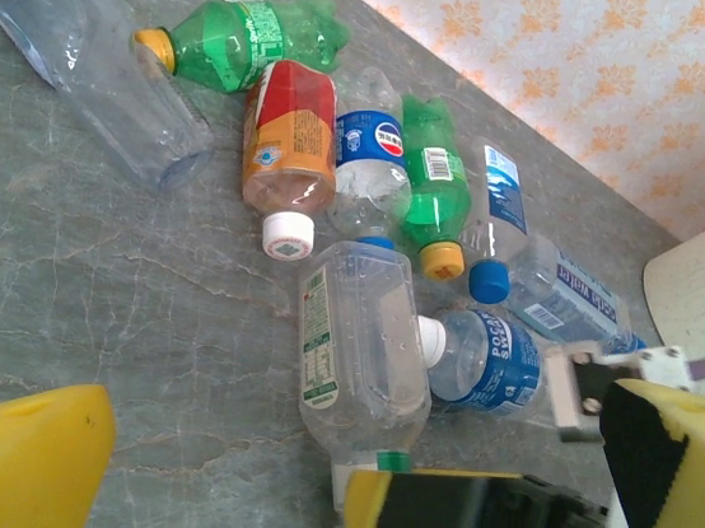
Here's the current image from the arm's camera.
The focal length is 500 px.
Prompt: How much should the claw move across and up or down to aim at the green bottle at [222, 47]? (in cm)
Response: left 8.8cm, up 3.3cm

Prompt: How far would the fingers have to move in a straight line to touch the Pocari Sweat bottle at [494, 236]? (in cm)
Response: roughly 32.1cm

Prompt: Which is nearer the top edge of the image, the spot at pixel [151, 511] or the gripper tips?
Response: the gripper tips

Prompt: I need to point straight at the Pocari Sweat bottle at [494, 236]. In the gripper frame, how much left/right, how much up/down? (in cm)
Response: right 11.0cm, down 10.7cm

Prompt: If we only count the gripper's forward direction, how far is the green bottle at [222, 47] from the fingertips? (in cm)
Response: roughly 27.6cm

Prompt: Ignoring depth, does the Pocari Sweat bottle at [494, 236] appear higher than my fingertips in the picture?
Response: yes

